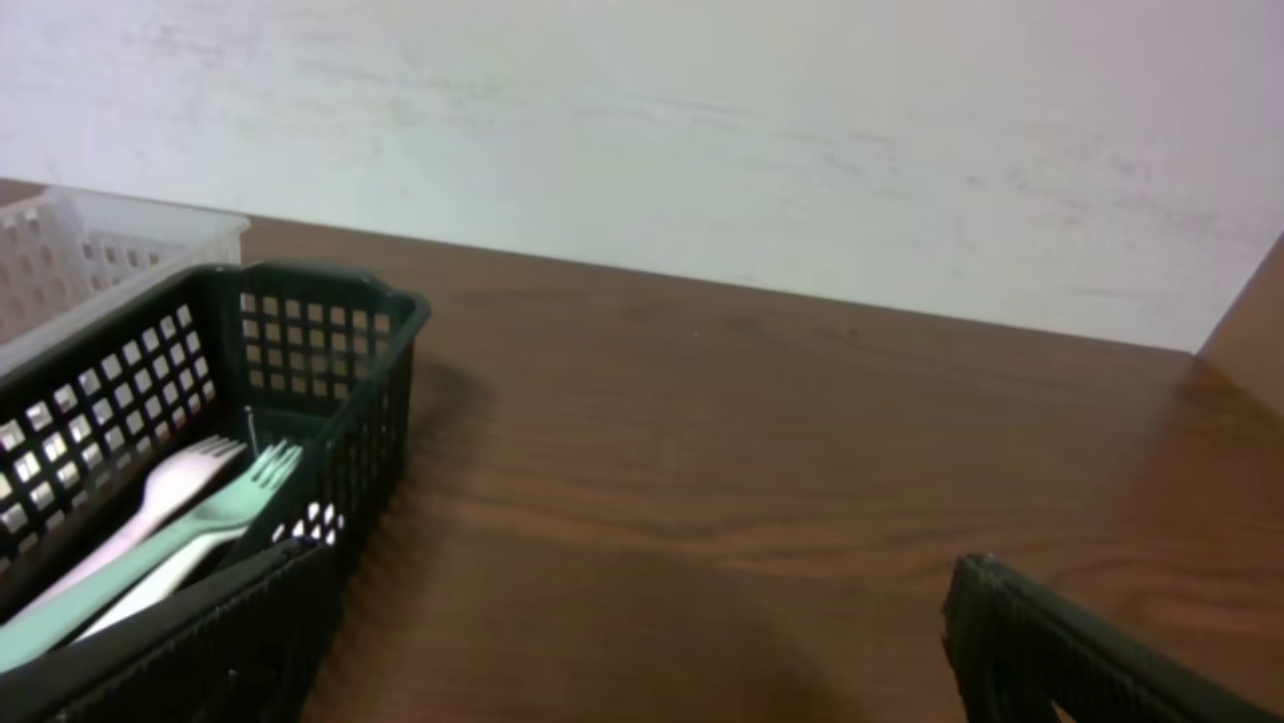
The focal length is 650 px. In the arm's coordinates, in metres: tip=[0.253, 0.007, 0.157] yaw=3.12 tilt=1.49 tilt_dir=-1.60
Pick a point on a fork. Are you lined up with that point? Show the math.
Fork: at (37, 629)
Spot straight below the gripper: below the image
Offset right in the image ≈ -0.208 m
Offset up in the image ≈ 0.092 m
Image right, in the arm's axes = (cos(yaw), sin(yaw)) = (cos(3.12), sin(3.12)) = (-1.000, 0.022)
Image up, in the arm's axes = (-sin(yaw), cos(yaw)) = (-0.022, -1.000)
Move = offset right × image right + offset up × image up = -0.208 × (-1.000, 0.022) + 0.092 × (-0.022, -1.000) = (0.206, -0.097) m
Target = tip + move = (0.253, 0.007) + (0.206, -0.097) = (0.459, -0.090) m
Distance to move = √(0.206² + (-0.097)²) = 0.228 m
Lined up (within 0.02 m)? 0.228 ≥ 0.02, so no
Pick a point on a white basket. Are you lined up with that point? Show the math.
White basket: at (91, 244)
Spot straight below the gripper: below the image
Offset right in the image ≈ -0.318 m
Offset up in the image ≈ 0.298 m
Image right, in the arm's axes = (cos(yaw), sin(yaw)) = (cos(3.12), sin(3.12)) = (-1.000, 0.022)
Image up, in the arm's axes = (-sin(yaw), cos(yaw)) = (-0.022, -1.000)
Move = offset right × image right + offset up × image up = -0.318 × (-1.000, 0.022) + 0.298 × (-0.022, -1.000) = (0.311, -0.305) m
Target = tip + move = (0.253, 0.007) + (0.311, -0.305) = (0.564, -0.298) m
Distance to move = √(0.311² + (-0.305)²) = 0.436 m
Lined up (within 0.02 m)? 0.436 ≥ 0.02, so no
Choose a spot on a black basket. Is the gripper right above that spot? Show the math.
Black basket: at (255, 354)
Spot straight below the gripper: below the image
Offset right in the image ≈ -0.200 m
Offset up in the image ≈ 0.244 m
Image right, in the arm's axes = (cos(yaw), sin(yaw)) = (cos(3.12), sin(3.12)) = (-1.000, 0.022)
Image up, in the arm's axes = (-sin(yaw), cos(yaw)) = (-0.022, -1.000)
Move = offset right × image right + offset up × image up = -0.200 × (-1.000, 0.022) + 0.244 × (-0.022, -1.000) = (0.195, -0.248) m
Target = tip + move = (0.253, 0.007) + (0.195, -0.248) = (0.448, -0.241) m
Distance to move = √(0.195² + (-0.248)²) = 0.315 m
Lined up (within 0.02 m)? 0.315 ≥ 0.02, so no
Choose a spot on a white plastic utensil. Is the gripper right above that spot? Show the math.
White plastic utensil: at (175, 569)
Spot straight below the gripper: below the image
Offset right in the image ≈ -0.178 m
Offset up in the image ≈ 0.122 m
Image right, in the arm's axes = (cos(yaw), sin(yaw)) = (cos(3.12), sin(3.12)) = (-1.000, 0.022)
Image up, in the arm's axes = (-sin(yaw), cos(yaw)) = (-0.022, -1.000)
Move = offset right × image right + offset up × image up = -0.178 × (-1.000, 0.022) + 0.122 × (-0.022, -1.000) = (0.175, -0.126) m
Target = tip + move = (0.253, 0.007) + (0.175, -0.126) = (0.428, -0.119) m
Distance to move = √(0.175² + (-0.126)²) = 0.216 m
Lined up (within 0.02 m)? 0.216 ≥ 0.02, so no
